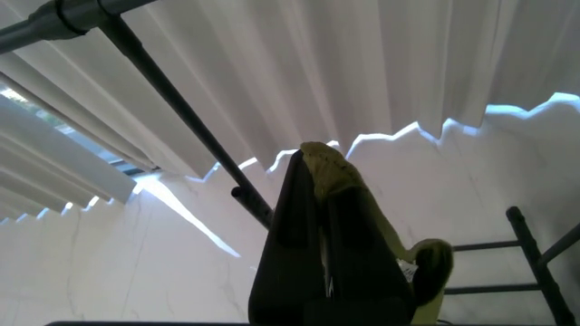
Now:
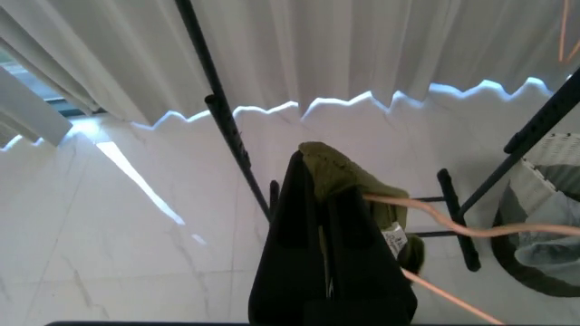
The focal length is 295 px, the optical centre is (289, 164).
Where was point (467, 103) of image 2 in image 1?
[537, 124]
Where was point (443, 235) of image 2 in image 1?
[523, 290]
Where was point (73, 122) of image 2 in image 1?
[137, 180]
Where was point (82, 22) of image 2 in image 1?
[134, 101]
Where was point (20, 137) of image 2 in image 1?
[97, 198]
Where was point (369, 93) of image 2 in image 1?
[415, 124]
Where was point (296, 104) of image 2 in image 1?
[337, 143]
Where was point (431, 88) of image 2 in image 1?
[489, 110]
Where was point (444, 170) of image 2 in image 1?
[514, 209]
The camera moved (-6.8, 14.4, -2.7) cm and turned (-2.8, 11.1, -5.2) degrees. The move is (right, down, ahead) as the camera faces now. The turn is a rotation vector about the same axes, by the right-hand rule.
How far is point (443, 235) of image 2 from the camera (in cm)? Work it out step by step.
Same point in image 1: (523, 290)
Lens distortion: small
Corrected for the turn = (523, 290) rotated by (2.8, -11.1, 5.2) degrees = (429, 276)
Shift in y = 276 - 235 = 41 px
Pixels from centre = 276 - 164 = 112 px
Depth = (focal length * move down - pixels from centre * move ahead) / shift = (295 * 14.4 - 112 * (-2.7)) / 41 = (4248 - (-302.4)) / 41 = 4550.4 / 41 = 111.0 cm
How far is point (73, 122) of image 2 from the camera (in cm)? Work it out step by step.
Same point in image 1: (137, 180)
Lens distortion: small
Corrected for the turn = (137, 180) rotated by (2.8, -11.1, 5.2) degrees = (55, 148)
Shift in y = 148 - 122 = 26 px
Pixels from centre = 148 - 164 = -16 px
Depth = (focal length * move down - pixels from centre * move ahead) / shift = (295 * 14.4 - (-16) * (-2.7)) / 26 = (4248 - 43.2) / 26 = 4204.8 / 26 = 161.7 cm
